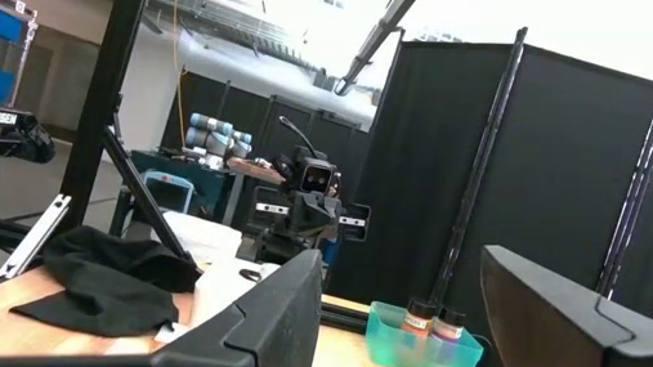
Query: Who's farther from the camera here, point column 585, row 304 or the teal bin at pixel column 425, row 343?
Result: The teal bin at pixel column 425, row 343
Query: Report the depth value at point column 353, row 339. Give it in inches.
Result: 29.1 inches
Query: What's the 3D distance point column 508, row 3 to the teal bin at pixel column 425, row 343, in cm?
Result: 312.3 centimeters
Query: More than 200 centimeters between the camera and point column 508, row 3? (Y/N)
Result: Y
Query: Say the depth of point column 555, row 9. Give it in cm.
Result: 282.8 centimeters
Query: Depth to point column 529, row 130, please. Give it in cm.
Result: 144.2 centimeters
